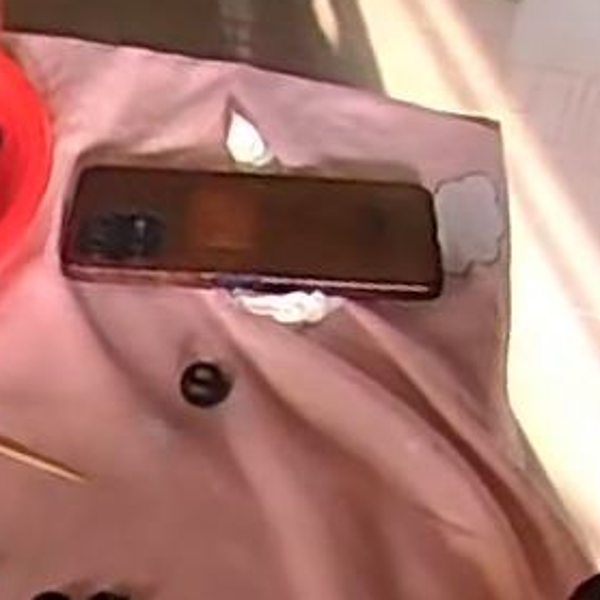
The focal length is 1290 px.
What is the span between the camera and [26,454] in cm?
48.7

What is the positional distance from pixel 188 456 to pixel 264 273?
96 mm

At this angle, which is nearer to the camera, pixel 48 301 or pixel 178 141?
pixel 48 301

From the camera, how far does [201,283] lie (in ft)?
1.792

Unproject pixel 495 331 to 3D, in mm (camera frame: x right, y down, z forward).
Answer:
(83, 13, 552)

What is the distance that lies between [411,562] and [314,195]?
19.7 centimetres

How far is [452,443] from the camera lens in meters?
0.486

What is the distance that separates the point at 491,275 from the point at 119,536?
0.211m

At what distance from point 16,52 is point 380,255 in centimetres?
23.3

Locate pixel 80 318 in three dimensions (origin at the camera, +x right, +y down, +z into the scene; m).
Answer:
(-0.091, 0.008, 0.536)

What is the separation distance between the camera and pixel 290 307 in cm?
53.4

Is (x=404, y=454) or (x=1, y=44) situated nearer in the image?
(x=404, y=454)

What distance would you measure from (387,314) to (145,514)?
143 millimetres

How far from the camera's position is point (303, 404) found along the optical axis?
0.513 m

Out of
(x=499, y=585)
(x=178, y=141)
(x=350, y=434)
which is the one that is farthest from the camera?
(x=178, y=141)

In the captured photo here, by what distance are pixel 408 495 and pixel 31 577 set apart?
0.462 feet

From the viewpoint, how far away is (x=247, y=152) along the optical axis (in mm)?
618

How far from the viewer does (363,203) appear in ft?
1.933

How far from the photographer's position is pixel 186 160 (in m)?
0.610

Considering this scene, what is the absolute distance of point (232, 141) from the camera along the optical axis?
0.624 metres

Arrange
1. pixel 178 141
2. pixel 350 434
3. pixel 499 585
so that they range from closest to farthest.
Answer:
pixel 499 585 < pixel 350 434 < pixel 178 141

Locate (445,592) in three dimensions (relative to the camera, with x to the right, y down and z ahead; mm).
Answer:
(51, 103, 454)

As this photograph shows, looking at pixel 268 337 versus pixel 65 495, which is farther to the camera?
pixel 268 337
